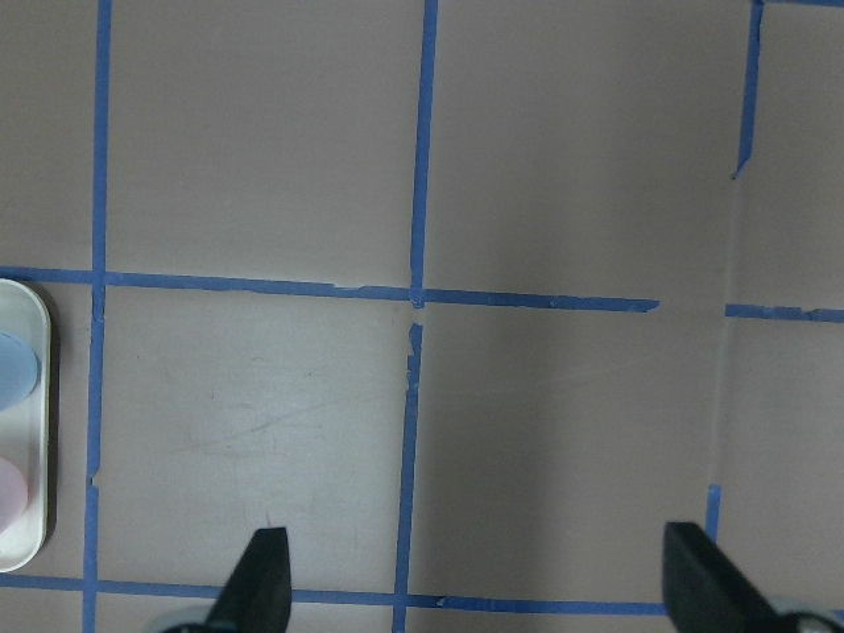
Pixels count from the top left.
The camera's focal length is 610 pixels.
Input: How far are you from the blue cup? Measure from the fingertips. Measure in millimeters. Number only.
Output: 417
